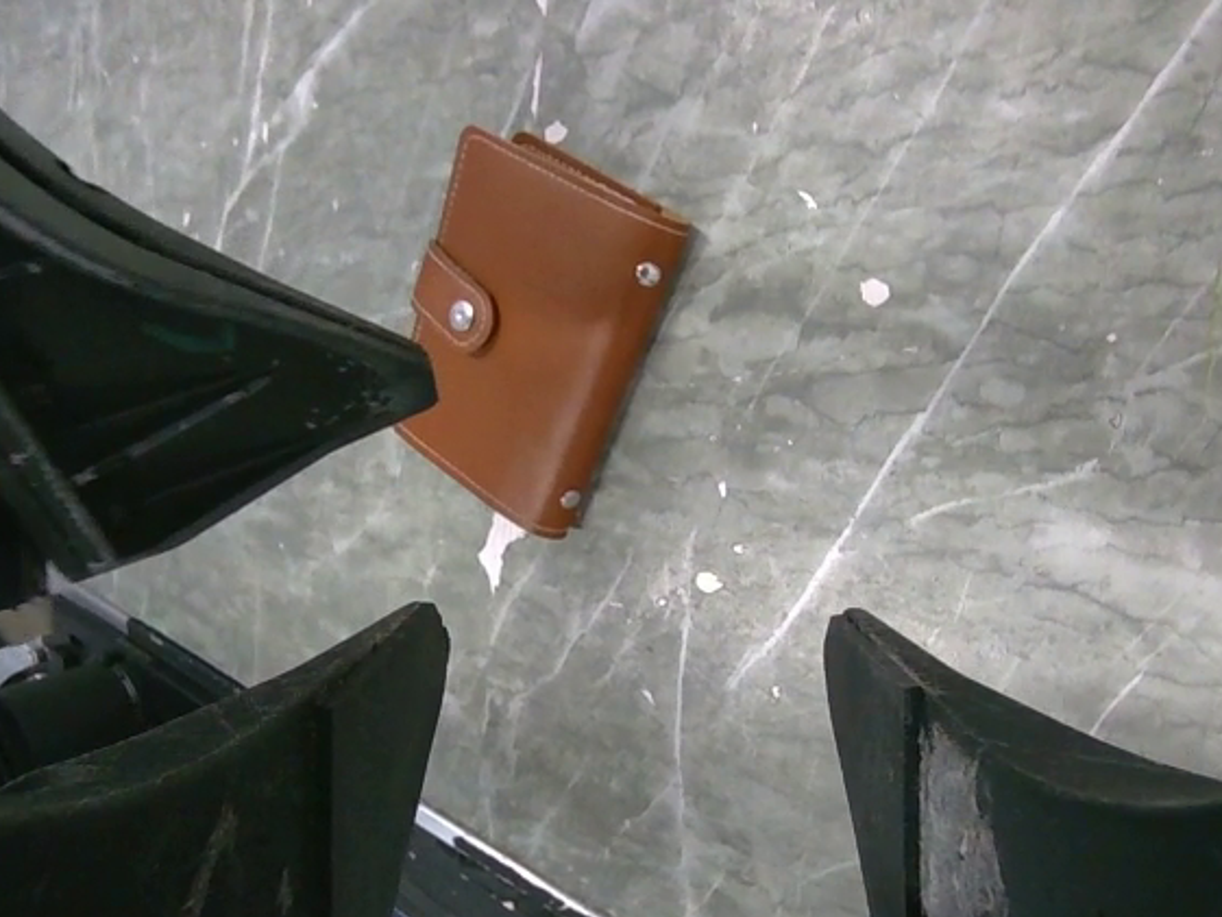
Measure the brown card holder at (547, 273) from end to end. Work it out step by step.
Physical size ≈ 10.5 cm
Edge pixels: (461, 481), (584, 164)
Size in pixels = sqrt((584 - 461)^2 + (481 - 164)^2) = 340 px
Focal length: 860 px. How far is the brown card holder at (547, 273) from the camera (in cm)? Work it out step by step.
Depth = focal length * physical size / size in pixels = 860 * 10.5 / 340 = 26.6 cm
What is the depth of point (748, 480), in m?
0.242
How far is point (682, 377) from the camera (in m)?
0.248
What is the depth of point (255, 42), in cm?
32.2
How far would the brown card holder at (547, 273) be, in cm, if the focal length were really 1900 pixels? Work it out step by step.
Depth = focal length * physical size / size in pixels = 1900 * 10.5 / 340 = 58.7 cm
